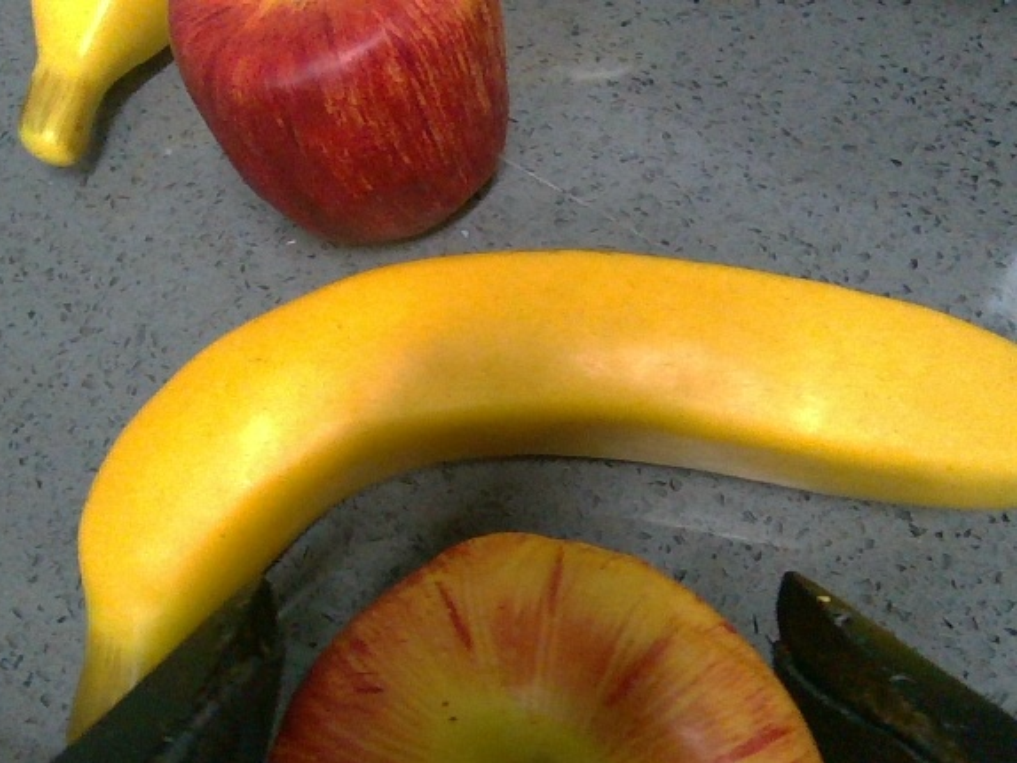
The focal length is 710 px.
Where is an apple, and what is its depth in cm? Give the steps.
Position in the image: (538, 692)
Edges: (295, 692), (787, 692)
Apparent size = 787 - 295 = 492 px
Physical size ≈ 5.3 cm
Distance from the camera = focal length × physical size / apparent size = 710 × 5.3 / 492 = 7.6 cm
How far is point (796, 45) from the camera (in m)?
0.187
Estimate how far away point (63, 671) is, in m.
0.145
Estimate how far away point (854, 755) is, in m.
0.072
